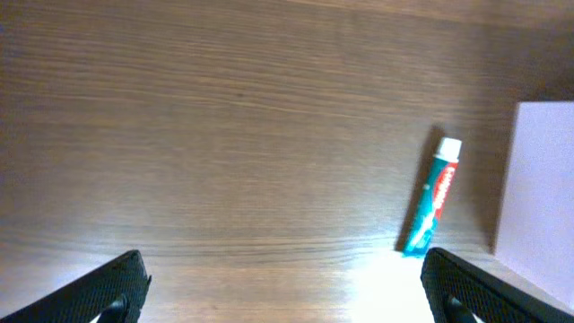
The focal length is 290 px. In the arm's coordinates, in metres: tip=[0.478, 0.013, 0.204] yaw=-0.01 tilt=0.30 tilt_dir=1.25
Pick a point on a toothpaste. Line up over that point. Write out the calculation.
Toothpaste: at (437, 185)
Going straight down, the gripper lands at: (267, 159)
Offset right in the image ~ 0.182 m
Offset up in the image ~ -0.027 m
Image right, in the arm's axes = (cos(yaw), sin(yaw)) = (cos(-0.01), sin(-0.01)) = (1.000, -0.010)
Image up, in the arm's axes = (-sin(yaw), cos(yaw)) = (0.010, 1.000)
Move = offset right * image right + offset up * image up = 0.182 * (1.000, -0.010) + (-0.027) * (0.010, 1.000) = (0.182, -0.029) m
Goal = tip + move = (0.478, 0.013) + (0.182, -0.029) = (0.660, -0.016) m
Distance to move = sqrt(0.182**2 + (-0.029)**2) = 0.184 m
Lined up to begin with (within 0.02 m)? 0.184 >= 0.02, so no
